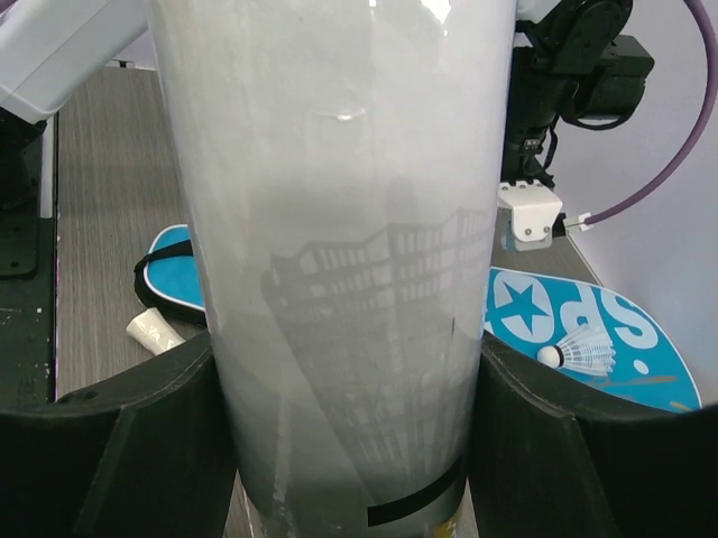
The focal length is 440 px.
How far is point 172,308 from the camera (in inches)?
15.62

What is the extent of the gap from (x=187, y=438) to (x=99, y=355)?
34.3 centimetres

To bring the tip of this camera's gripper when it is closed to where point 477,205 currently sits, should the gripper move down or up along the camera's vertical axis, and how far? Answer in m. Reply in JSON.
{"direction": "up", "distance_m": 0.029}

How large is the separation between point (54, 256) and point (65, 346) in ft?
0.316

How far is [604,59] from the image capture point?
356 mm

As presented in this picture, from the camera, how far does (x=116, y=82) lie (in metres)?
0.562

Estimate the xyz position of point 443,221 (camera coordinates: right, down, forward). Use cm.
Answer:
(1.4, -0.8, 7.3)

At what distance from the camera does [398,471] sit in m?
0.090

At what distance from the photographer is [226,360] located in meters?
0.087

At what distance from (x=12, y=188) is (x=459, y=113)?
0.472 m

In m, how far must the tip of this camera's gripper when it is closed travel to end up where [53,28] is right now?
0.301

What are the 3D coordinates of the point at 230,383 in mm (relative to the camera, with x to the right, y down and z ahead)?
(-27, 24, 90)

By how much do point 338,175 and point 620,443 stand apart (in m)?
0.050

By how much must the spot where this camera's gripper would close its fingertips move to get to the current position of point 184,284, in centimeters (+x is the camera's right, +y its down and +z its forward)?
(-16.2, -0.3, 26.0)

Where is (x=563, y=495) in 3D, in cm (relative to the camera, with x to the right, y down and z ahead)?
(3.1, 3.4, 6.6)

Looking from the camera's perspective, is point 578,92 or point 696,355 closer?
point 578,92

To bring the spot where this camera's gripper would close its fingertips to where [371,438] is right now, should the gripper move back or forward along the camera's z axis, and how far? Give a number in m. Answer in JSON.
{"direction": "back", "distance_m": 0.065}

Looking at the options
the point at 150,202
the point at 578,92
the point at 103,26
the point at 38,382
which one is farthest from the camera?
the point at 150,202

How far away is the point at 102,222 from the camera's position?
443 mm

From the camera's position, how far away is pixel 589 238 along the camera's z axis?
717 mm

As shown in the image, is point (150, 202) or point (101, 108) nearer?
point (150, 202)

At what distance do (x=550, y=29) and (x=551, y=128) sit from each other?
4.51 inches

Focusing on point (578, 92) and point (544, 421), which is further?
point (578, 92)

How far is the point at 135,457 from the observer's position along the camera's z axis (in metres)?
0.067

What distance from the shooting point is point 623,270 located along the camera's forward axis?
674mm

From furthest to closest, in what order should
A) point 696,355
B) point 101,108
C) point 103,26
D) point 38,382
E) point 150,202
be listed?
point 696,355 > point 101,108 > point 150,202 > point 38,382 > point 103,26

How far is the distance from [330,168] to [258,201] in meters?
0.012
